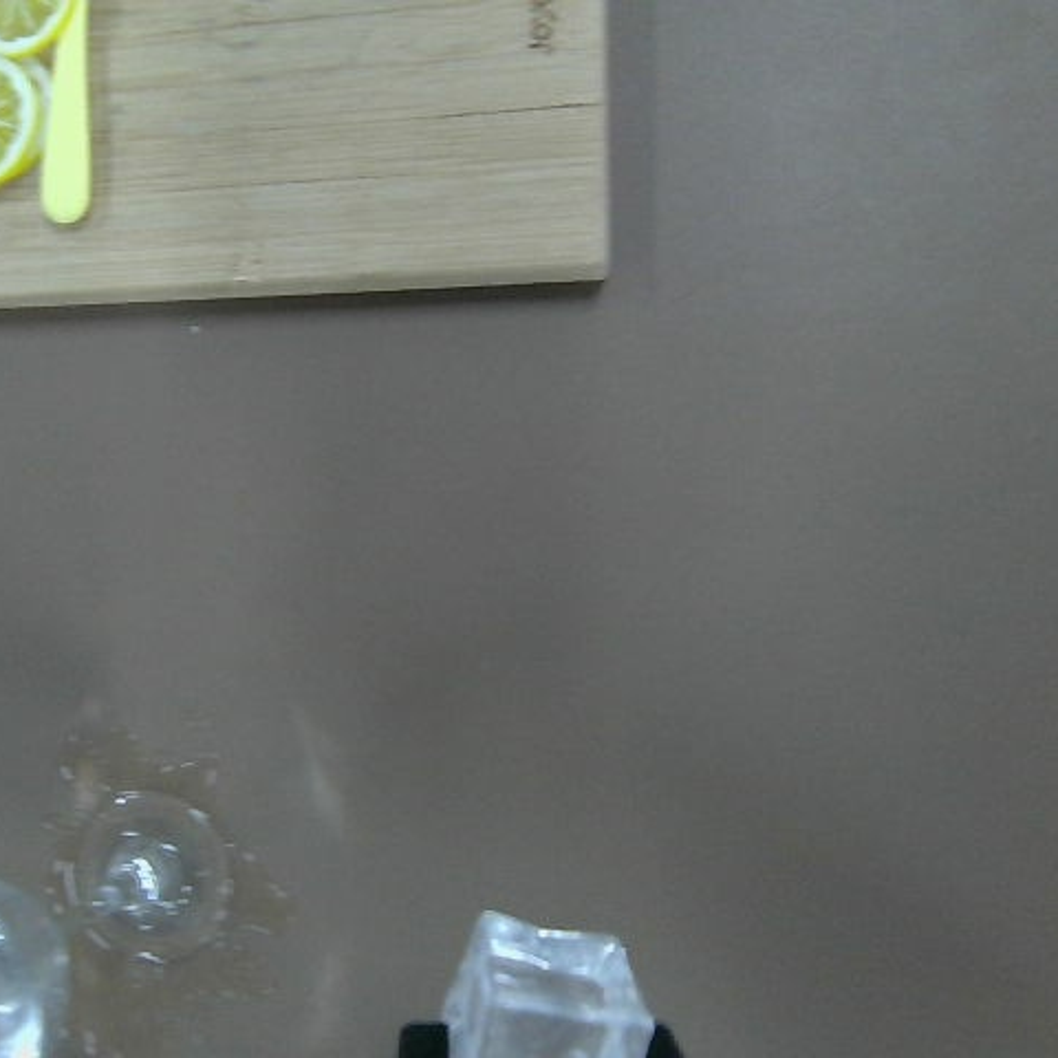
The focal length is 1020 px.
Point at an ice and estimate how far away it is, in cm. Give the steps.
Pixel: (536, 992)
Endpoints: (455, 985), (633, 985)
Apparent span = 633 - 455 = 178 px
Actual span ≈ 3.0 cm
Depth = focal length · actual span / apparent span = 1020 · 3.0 / 178 = 17.2 cm
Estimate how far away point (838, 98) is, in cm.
38.8
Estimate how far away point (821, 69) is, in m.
0.39
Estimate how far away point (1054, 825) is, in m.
0.36
